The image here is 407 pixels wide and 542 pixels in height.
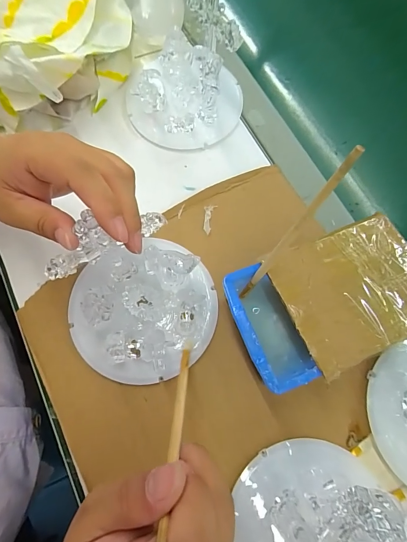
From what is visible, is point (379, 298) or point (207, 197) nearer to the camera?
point (379, 298)

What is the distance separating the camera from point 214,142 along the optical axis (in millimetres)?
353

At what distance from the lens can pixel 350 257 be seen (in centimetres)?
25.2

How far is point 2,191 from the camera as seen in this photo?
193 mm

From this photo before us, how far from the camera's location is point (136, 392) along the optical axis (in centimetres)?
27.2

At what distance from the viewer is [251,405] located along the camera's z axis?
0.270 m

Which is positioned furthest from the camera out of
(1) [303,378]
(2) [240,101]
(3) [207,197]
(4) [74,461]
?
(2) [240,101]

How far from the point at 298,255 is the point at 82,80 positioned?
293 mm

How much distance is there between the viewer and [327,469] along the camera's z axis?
0.818 ft

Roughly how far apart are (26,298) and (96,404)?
0.118 meters

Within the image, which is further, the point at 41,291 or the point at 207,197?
the point at 207,197

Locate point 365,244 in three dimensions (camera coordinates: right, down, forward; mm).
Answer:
(130, -21, 256)

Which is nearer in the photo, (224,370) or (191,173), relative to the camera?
(224,370)

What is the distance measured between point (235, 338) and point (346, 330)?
0.094 m

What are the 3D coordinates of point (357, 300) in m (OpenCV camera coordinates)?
(0.119, 0.023, 0.246)

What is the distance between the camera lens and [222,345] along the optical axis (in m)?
0.287

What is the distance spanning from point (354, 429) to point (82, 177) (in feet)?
0.929

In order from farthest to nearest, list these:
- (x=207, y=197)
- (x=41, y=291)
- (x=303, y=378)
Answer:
1. (x=207, y=197)
2. (x=41, y=291)
3. (x=303, y=378)

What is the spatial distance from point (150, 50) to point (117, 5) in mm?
55

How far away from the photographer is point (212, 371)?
0.279 m

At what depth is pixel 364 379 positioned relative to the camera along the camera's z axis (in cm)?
28.0

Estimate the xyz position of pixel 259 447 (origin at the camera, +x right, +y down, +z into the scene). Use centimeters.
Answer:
(4.5, 14.3, 25.7)

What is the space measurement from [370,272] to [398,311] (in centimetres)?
3.5
